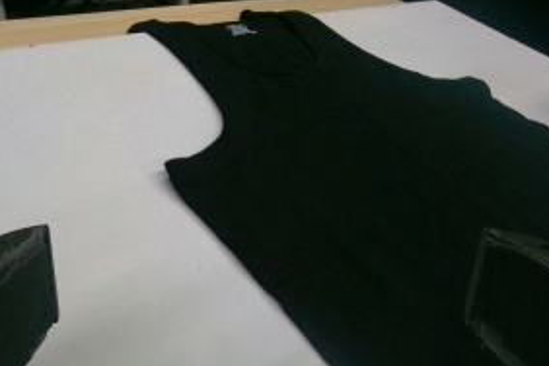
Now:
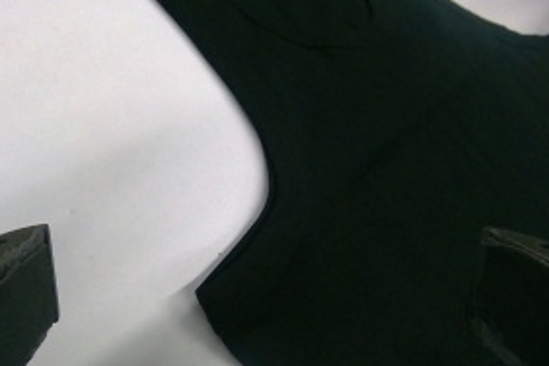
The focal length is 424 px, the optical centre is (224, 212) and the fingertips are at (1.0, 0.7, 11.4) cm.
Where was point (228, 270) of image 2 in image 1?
[188, 159]
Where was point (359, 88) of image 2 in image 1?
[295, 95]
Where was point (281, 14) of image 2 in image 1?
[248, 58]
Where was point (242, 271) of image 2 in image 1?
[196, 161]
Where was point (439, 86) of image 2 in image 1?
[357, 99]
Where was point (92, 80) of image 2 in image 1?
[120, 80]
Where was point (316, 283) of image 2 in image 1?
[244, 175]
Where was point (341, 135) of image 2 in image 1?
[277, 114]
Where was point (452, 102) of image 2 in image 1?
[366, 108]
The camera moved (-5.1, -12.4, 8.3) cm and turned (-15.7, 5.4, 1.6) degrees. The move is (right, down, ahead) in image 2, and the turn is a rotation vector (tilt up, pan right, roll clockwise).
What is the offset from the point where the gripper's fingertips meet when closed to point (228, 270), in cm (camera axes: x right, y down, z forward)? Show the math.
Same point in image 1: (188, 159)
Lens distortion: small
Corrected for the turn = (188, 159) rotated by (15.7, -5.4, -1.6) degrees = (139, 34)
Shift in y = 34 - 270 = -236 px
Pixels from centre = 34 - 212 = -178 px
Depth = (focal length × move down - pixels from centre × move ahead) / shift = (424 × (-12.4) - (-178) × 8.3) / (-236) = (-5257.6 - (-1477.4)) / (-236) = -3780.2 / (-236) = 16.0 cm
Right of the camera = (x - centre x) × depth / focal length = (228 - 224) × 16.0 / 424 = 0.2 cm
Down from the camera = (y - centre y) × depth / focal length = (270 - 212) × 16.0 / 424 = 2.2 cm
From the fingertips = (right, down, depth) - fingertips = (0.2, 2.2, 16.0) - (1.0, 0.7, 11.4) = (-0.8, 1.5, 4.6) cm
Between the fingers? no
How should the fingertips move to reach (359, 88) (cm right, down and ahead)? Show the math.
Same point in image 1: (295, 95)
Lens distortion: small
Corrected for the turn = (295, 95) rotated by (15.7, -5.4, -1.6) degrees = (255, -43)
Shift in y = -43 - 88 = -131 px
Pixels from centre = -43 - 212 = -255 px
Depth = (focal length × move down - pixels from centre × move ahead) / shift = (424 × (-12.4) - (-255) × 8.3) / (-131) = (-5257.6 - (-2116.5)) / (-131) = -3141.1 / (-131) = 24.0 cm
Right of the camera = (x - centre x) × depth / focal length = (359 - 224) × 24.0 / 424 = 7.6 cm
Down from the camera = (y - centre y) × depth / focal length = (88 - 212) × 24.0 / 424 = -7.0 cm
From the fingertips = (right, down, depth) - fingertips = (7.6, -7.0, 24.0) - (1.0, 0.7, 11.4) = (6.6, -7.7, 12.6) cm
Between the fingers? no
